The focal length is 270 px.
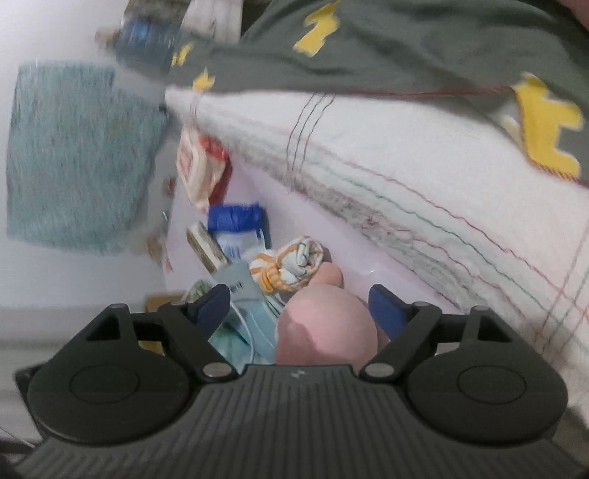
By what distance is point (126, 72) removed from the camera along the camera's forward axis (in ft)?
4.756

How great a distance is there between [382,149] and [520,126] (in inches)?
3.27

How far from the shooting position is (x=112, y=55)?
4.252ft

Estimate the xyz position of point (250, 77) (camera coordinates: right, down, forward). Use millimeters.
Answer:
(-48, -156, 243)

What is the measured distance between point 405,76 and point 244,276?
0.277 meters

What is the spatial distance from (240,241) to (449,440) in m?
0.338

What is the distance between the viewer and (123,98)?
5.050 ft

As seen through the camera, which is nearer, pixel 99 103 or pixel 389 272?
pixel 389 272

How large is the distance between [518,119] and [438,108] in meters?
0.048

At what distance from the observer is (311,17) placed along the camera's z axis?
7.49 inches

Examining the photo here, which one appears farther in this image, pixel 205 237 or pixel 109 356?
pixel 205 237

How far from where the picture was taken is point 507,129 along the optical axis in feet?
0.327

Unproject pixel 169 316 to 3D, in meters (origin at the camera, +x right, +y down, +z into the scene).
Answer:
(-0.042, 0.028, 0.079)

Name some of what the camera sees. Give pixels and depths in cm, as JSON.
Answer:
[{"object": "white fuzzy blanket", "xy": [405, 177], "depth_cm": 14.2}, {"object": "teal mat", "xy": [74, 155], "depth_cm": 148.1}]

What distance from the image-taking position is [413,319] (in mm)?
79

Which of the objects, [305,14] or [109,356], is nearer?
[109,356]

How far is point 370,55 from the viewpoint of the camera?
14.4cm

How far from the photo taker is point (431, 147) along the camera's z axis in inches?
5.19
